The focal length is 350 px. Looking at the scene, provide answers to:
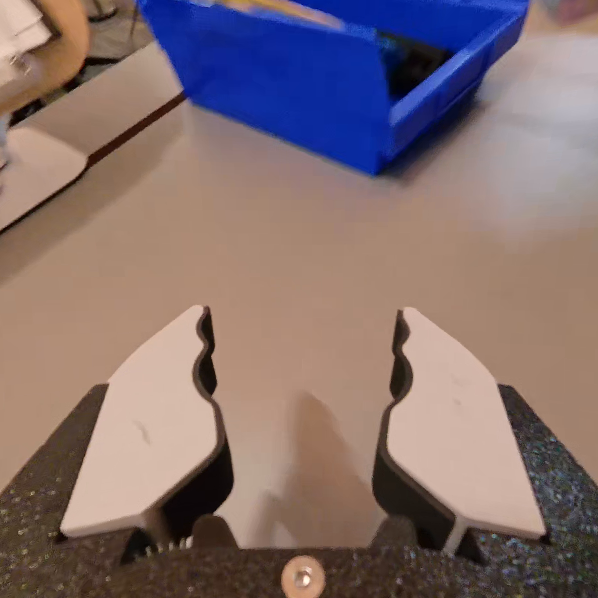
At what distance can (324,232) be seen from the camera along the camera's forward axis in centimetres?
28.3

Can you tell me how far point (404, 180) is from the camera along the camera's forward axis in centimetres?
30.4

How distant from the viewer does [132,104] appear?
1.505ft

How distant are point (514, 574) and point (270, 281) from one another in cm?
22.6

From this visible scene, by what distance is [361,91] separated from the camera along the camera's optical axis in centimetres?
25.7

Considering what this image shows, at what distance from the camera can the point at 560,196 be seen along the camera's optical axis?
267 mm

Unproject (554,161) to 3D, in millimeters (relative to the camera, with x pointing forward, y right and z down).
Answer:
(289, 203, -106)

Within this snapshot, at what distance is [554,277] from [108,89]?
1.798ft

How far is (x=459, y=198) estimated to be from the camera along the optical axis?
28.2 centimetres

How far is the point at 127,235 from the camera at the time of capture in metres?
0.32

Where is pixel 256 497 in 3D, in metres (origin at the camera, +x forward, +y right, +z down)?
(0.175, -0.022, 0.105)

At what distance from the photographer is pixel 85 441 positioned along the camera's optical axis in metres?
0.07

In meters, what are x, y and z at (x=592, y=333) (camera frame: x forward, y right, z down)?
(0.201, 0.171, 0.021)

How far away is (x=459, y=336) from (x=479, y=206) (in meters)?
0.12

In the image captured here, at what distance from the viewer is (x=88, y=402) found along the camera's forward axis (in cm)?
8.1

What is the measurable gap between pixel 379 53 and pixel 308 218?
0.11 metres

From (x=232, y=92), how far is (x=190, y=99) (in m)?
0.09

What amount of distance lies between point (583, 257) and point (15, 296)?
42.0cm
